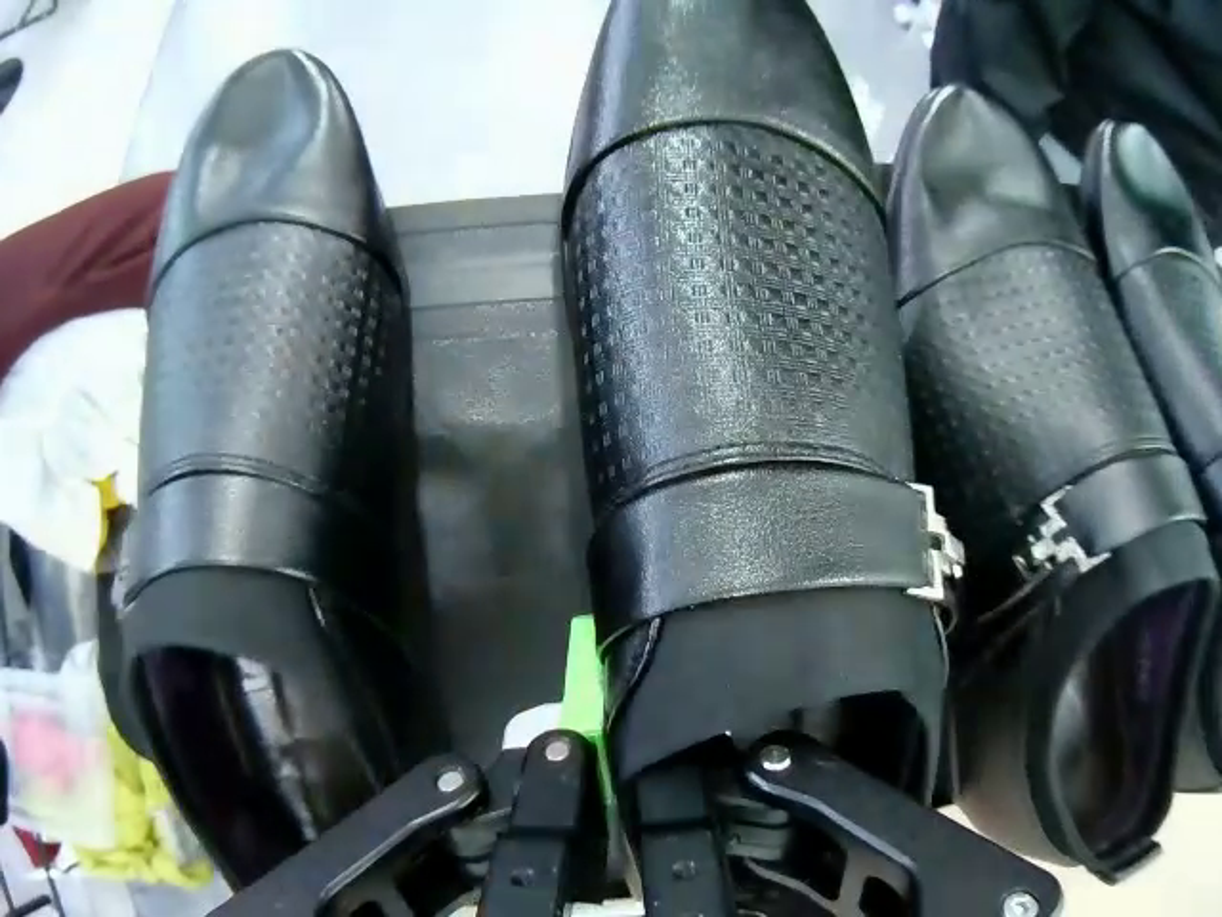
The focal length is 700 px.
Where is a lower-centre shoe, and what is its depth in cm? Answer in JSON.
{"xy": [760, 572], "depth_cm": 10.0}
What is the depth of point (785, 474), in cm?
10.5
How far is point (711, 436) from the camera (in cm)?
10.8
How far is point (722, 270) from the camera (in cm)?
11.6
